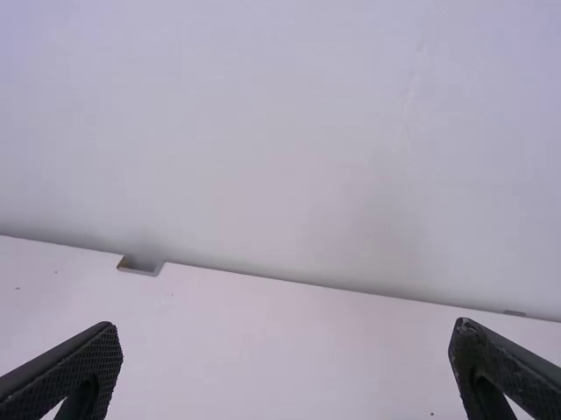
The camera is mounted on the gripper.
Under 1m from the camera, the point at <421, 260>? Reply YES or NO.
YES.

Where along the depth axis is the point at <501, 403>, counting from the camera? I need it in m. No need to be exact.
0.08m.

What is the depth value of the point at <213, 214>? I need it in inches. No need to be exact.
20in.

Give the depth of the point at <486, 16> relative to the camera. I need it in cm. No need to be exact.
32cm.

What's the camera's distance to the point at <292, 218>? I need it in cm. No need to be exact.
48cm.

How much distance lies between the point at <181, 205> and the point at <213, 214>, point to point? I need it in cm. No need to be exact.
5cm.

